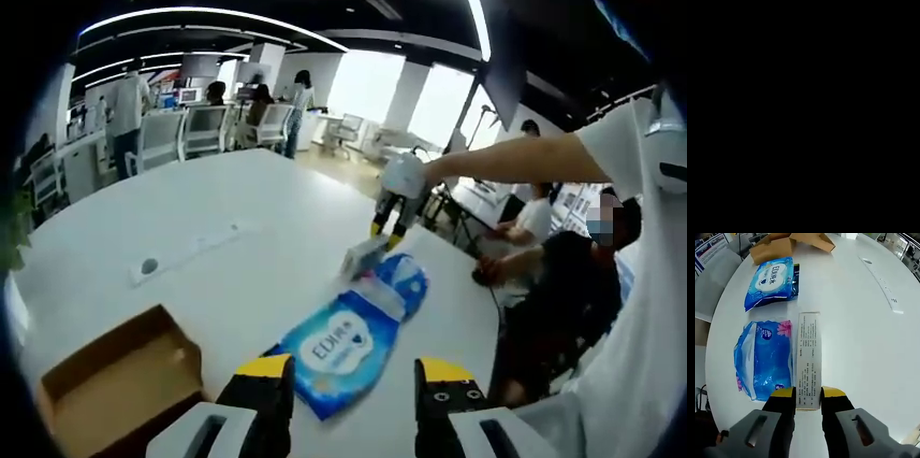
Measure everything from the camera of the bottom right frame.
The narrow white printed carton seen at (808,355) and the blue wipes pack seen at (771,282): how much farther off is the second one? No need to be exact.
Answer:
Approximately 0.07 m
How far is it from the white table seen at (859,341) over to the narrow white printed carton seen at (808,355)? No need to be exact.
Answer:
Approximately 0.12 m
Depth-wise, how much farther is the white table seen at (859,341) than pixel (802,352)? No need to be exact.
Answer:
Approximately 0.06 m
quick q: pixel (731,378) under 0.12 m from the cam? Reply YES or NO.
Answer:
NO
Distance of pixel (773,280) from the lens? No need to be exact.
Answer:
Approximately 0.18 m
